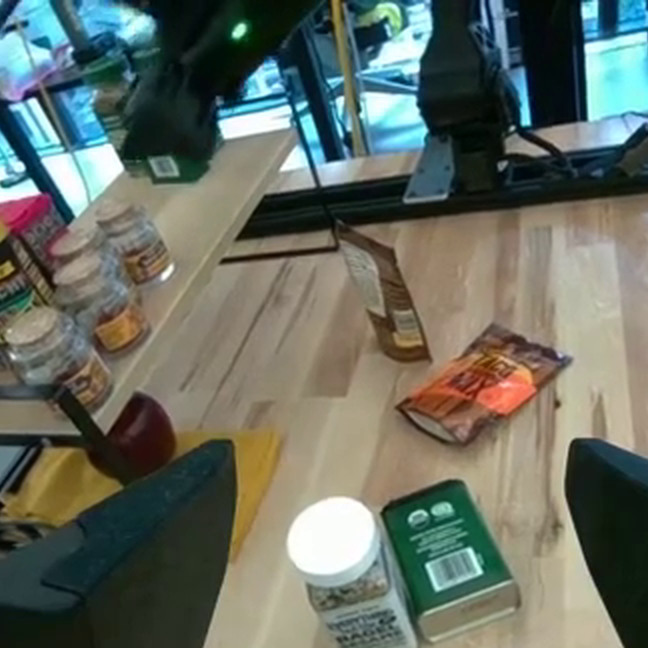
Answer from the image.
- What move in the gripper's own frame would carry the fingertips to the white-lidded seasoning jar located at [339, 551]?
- It's 0.008 m to the left, 0.135 m down and 0.166 m forward.
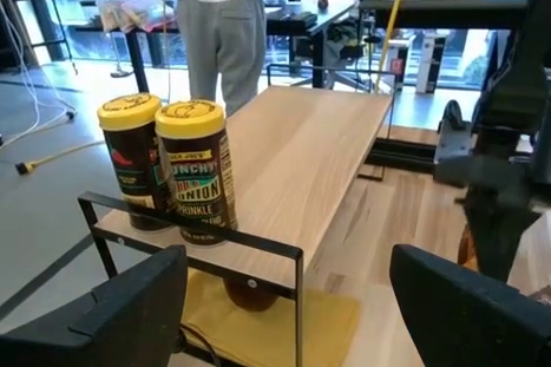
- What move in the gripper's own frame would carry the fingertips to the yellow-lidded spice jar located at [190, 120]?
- It's 0.049 m to the left, 0.019 m up and 0.159 m forward.
